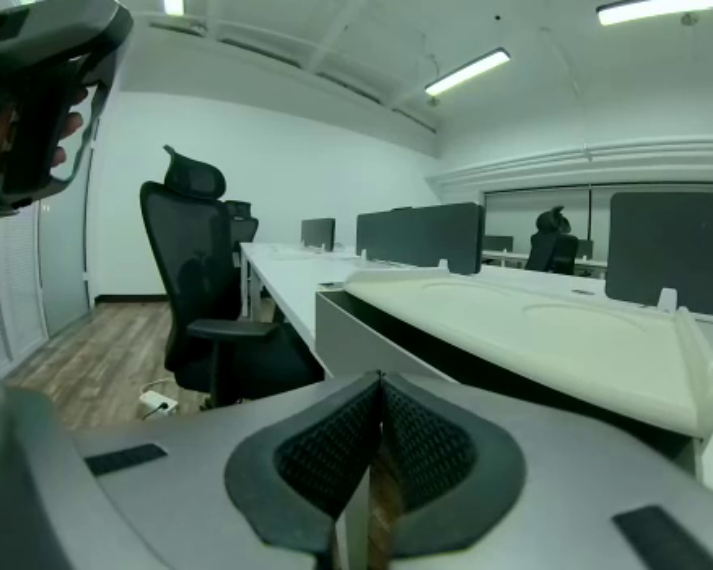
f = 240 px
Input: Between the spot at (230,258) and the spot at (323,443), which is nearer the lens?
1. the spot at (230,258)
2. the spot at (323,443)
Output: 2.
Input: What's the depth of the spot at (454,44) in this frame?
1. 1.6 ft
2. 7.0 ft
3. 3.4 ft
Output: 2.
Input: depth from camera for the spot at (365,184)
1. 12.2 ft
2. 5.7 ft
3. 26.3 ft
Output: 1.
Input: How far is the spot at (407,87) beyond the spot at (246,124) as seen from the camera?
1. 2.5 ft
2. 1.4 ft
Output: 2.
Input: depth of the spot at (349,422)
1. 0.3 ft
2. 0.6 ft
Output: 1.
